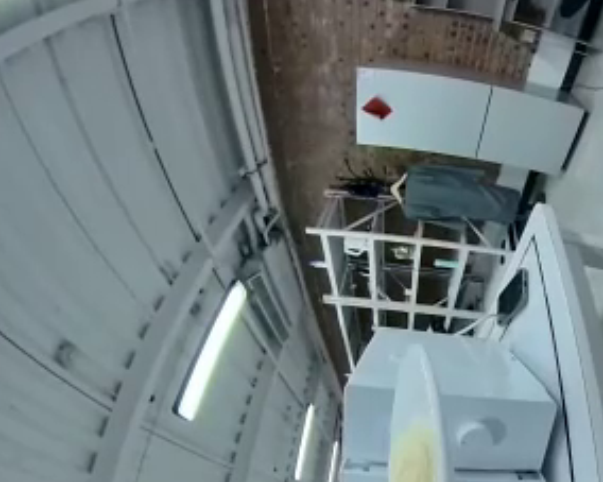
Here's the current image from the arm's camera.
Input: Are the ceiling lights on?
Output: Yes, they are lit.
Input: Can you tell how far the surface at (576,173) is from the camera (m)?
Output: 1.66 metres
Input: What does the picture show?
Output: A sideways view of a workshop-like room with a white ceiling, long lights, a white cabinet, a metal rack, a dark hanging garment and a white dish holding something pale yellow.
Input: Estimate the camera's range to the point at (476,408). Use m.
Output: 0.26 metres
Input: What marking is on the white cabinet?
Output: It has a red diamond-shaped marking on it.
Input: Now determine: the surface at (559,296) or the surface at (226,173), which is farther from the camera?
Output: The surface at (226,173)
